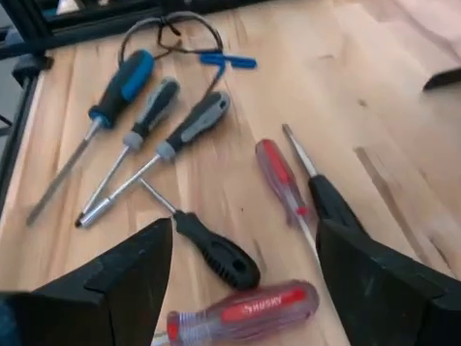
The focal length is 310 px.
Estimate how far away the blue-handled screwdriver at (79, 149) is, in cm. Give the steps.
Physical span ~ 24.8 cm
Edge pixels: (27, 224), (148, 52)
Apparent span = sqrt((148 - 27)**2 + (224 - 52)**2) = 210 px
Depth = focal length * physical span / apparent span = 310 * 24.8 / 210 = 36.6 cm
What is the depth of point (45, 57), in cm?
47.7
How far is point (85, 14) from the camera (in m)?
0.511
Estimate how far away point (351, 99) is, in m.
0.352
